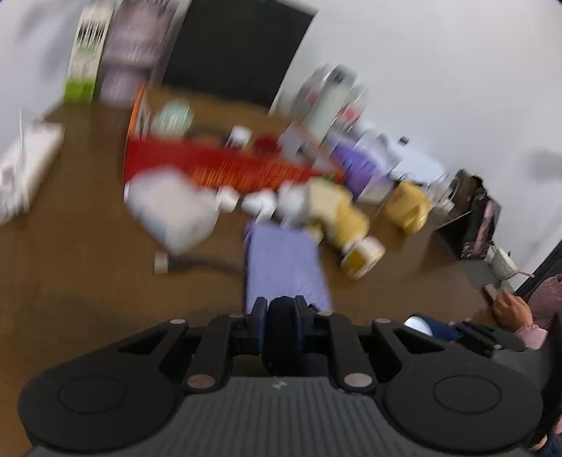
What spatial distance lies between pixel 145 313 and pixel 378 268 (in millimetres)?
321

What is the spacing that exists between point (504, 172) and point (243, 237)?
1.719m

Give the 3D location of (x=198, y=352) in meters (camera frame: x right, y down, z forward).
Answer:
(-0.024, 0.036, 0.071)

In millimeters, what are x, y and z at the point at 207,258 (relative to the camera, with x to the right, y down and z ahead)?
(-73, 30, 259)

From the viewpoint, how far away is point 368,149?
581 mm

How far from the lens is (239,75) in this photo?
50.0cm

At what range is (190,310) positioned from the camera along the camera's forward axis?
0.209 metres

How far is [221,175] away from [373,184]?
0.338m

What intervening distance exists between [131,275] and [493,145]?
5.285 feet

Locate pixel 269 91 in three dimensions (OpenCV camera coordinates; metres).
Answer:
(-0.025, -0.305, 0.541)

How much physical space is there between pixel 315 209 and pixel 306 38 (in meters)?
0.528

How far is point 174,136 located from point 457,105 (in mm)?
1045

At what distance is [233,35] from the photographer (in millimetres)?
436

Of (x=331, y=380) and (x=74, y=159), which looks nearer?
(x=331, y=380)

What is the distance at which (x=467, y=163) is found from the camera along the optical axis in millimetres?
1090

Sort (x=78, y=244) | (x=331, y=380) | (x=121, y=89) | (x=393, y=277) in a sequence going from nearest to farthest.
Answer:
(x=331, y=380) < (x=78, y=244) < (x=393, y=277) < (x=121, y=89)

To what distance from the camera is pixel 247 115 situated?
0.506 metres

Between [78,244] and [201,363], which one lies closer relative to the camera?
[201,363]

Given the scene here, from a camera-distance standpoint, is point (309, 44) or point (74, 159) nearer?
point (74, 159)

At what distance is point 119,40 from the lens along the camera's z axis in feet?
1.147

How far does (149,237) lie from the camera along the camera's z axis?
24.6 cm

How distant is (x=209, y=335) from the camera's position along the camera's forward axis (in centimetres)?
8.1

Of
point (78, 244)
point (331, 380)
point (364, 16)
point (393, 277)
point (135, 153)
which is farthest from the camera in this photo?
point (364, 16)
